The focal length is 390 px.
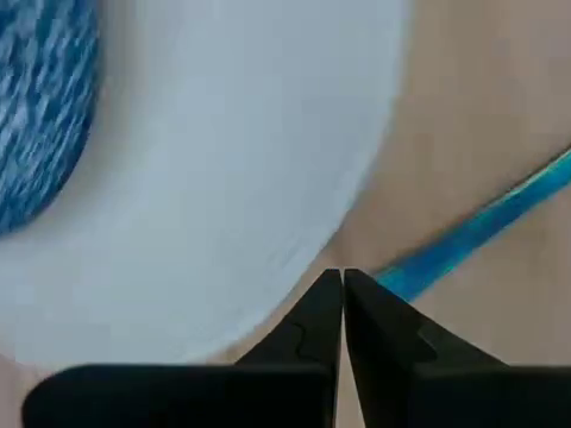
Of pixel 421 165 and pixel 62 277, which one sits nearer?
pixel 421 165

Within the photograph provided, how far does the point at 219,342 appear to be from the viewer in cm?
19.9

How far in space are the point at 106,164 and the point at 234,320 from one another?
4.04 inches

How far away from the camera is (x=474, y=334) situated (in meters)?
0.162

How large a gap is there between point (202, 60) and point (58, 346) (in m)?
0.185

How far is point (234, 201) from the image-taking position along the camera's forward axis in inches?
7.21

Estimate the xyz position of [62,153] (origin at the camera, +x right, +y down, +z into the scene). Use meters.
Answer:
(-0.104, -0.028, 0.184)

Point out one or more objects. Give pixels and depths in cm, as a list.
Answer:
- blue speckled bowl [5, 119]: 20.5 cm

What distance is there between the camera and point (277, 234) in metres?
0.180

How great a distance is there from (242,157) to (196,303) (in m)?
0.079

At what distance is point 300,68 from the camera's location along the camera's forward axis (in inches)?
6.46

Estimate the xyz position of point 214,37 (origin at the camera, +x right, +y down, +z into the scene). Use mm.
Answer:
(-31, -79, 173)

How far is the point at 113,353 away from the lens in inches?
8.67

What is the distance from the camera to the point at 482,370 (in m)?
0.038

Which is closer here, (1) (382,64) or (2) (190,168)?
(1) (382,64)

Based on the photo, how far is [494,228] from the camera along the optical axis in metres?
0.153

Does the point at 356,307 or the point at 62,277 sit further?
the point at 62,277

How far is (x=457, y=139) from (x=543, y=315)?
8.1 cm
